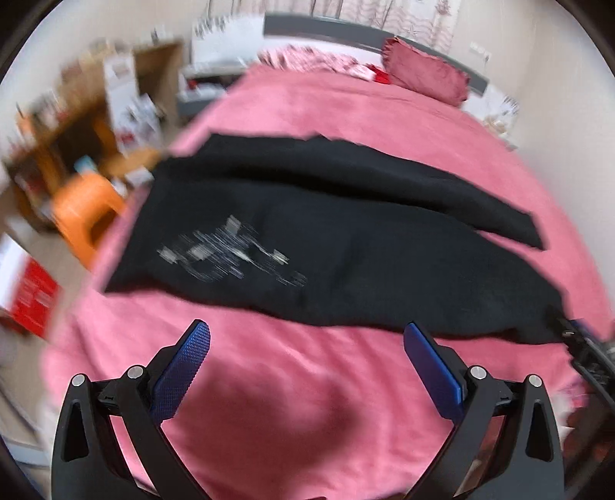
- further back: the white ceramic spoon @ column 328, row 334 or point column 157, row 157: Not in view.
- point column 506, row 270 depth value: 28.2 centimetres.
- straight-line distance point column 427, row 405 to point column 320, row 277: 17.6 centimetres.
